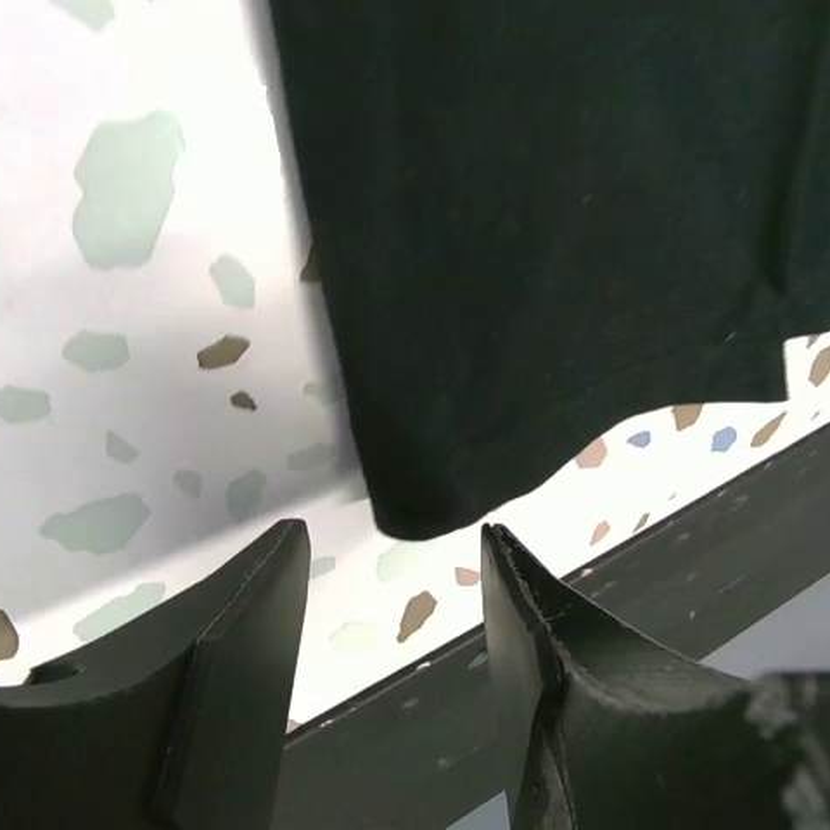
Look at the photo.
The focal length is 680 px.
The black cloth at (581, 206) within 40 millimetres of the fingers' ends? Return a boolean.
False
